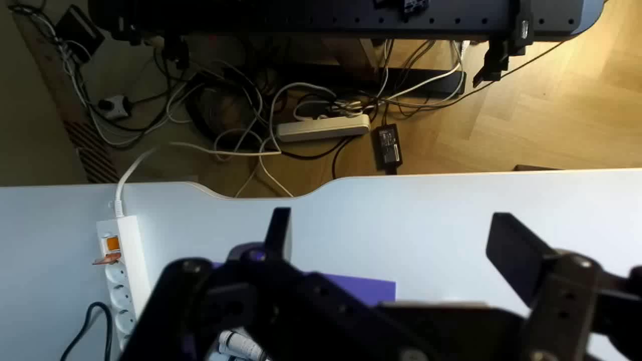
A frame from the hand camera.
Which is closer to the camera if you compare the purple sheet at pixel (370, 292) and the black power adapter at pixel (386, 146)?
The purple sheet
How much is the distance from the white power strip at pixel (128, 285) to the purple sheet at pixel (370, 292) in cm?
39.0 centimetres
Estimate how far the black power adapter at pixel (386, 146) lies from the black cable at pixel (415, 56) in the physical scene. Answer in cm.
33.9 centimetres
